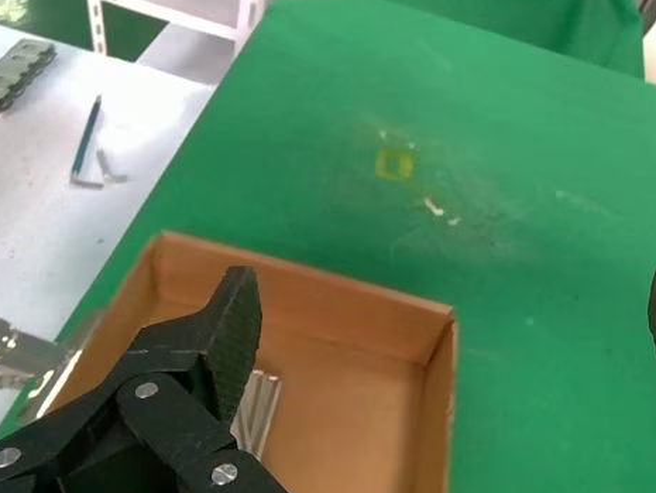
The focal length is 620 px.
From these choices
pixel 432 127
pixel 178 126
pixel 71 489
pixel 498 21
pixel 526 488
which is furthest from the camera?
pixel 498 21

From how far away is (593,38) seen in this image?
1.122 m

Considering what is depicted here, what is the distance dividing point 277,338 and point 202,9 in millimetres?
1340

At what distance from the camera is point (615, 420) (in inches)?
15.20

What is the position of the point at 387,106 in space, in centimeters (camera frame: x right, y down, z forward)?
(5.7, -13.3, 58.0)

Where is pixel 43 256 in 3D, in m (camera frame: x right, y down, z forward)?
(-0.235, 0.008, 0.546)

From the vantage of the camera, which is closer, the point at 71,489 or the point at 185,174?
the point at 71,489

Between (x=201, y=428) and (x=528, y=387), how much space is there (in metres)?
0.337

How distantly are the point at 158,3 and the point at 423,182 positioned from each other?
1222 mm

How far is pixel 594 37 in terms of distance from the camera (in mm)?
1120

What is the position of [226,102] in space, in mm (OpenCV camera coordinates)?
(-85, -124, 543)

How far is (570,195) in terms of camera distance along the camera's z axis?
1.768 feet

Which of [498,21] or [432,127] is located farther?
[498,21]

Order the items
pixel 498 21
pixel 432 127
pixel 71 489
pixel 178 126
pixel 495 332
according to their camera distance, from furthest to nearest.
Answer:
pixel 498 21, pixel 178 126, pixel 432 127, pixel 495 332, pixel 71 489

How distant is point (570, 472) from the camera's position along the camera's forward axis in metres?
0.357

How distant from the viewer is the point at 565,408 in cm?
38.7

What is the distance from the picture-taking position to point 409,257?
1.489 feet

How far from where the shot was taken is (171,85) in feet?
2.399

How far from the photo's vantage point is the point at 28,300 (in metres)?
0.516

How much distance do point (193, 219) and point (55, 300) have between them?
0.154 metres

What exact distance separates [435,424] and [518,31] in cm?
104.4

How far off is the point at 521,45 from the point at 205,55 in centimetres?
127.9

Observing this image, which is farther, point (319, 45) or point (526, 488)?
point (319, 45)
